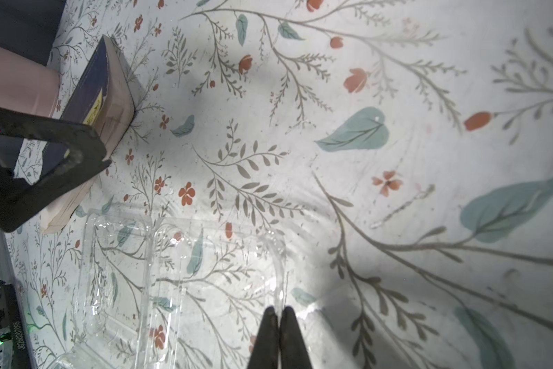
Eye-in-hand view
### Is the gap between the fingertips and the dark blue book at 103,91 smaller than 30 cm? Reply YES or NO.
YES

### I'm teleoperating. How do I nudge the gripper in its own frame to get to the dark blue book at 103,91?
left 17.0 cm, up 6.6 cm, forward 17.0 cm

